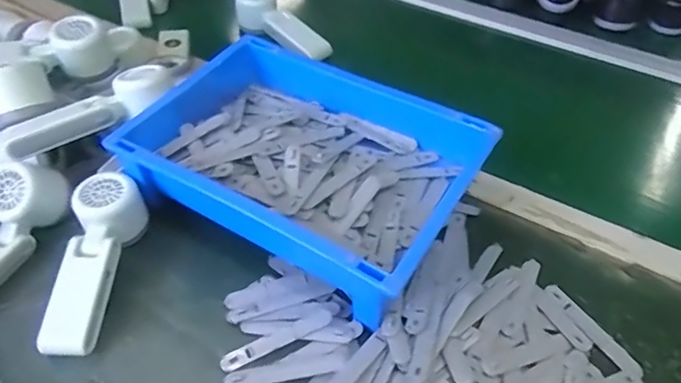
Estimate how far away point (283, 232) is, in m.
0.485
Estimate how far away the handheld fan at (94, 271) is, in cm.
47.0
